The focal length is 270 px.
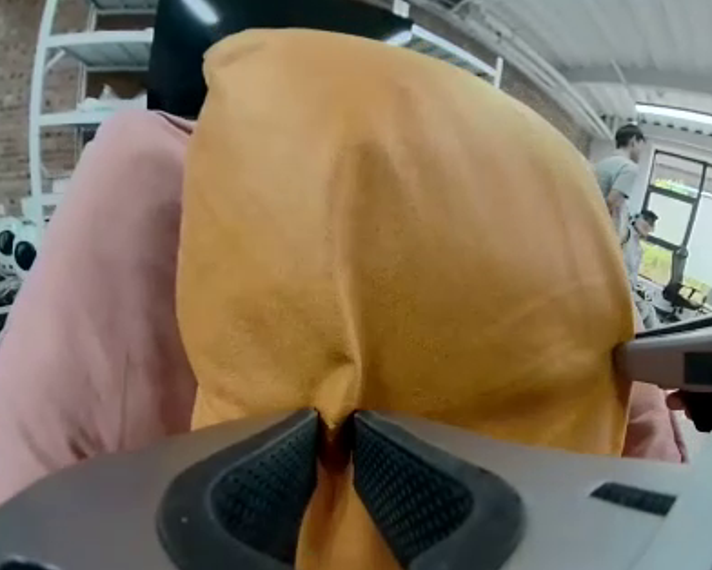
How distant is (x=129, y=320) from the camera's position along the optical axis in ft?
0.460

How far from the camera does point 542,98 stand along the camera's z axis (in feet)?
9.408

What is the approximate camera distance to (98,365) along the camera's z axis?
11.8 cm

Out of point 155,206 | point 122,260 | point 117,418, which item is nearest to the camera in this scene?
point 117,418

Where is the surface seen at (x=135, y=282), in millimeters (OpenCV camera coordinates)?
(-145, -1, 148)

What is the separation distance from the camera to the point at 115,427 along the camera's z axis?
4.61 inches

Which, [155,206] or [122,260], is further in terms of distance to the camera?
[155,206]

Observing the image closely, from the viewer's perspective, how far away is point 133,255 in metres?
0.151

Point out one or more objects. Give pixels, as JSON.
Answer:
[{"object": "cushion", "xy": [405, 231]}]

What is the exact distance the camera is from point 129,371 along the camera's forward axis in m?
0.134

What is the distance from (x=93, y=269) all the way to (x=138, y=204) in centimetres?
6.1

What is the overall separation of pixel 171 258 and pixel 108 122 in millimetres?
148

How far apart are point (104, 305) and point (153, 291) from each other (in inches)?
1.36

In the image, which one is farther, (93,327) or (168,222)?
(168,222)

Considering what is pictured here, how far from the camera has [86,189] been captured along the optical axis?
137 millimetres

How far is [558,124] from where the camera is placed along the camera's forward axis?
3217mm

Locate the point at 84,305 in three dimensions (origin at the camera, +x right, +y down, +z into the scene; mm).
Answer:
(-160, 14, 119)

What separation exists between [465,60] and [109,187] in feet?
7.598
